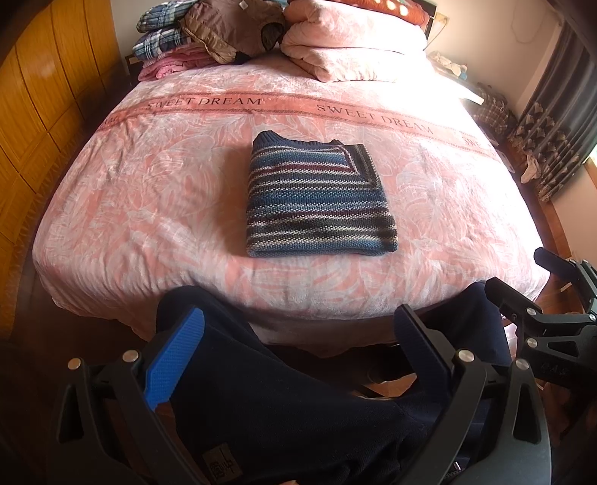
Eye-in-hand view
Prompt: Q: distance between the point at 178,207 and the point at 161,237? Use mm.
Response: approx 73 mm

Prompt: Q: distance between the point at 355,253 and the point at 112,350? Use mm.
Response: approx 1012 mm

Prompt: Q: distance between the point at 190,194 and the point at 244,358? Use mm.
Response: approx 328 mm

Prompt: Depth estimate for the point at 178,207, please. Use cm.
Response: The depth is 41.1 cm.

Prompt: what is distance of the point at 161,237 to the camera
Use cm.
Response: The depth is 37.2 cm.

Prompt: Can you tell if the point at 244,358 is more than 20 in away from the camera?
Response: No

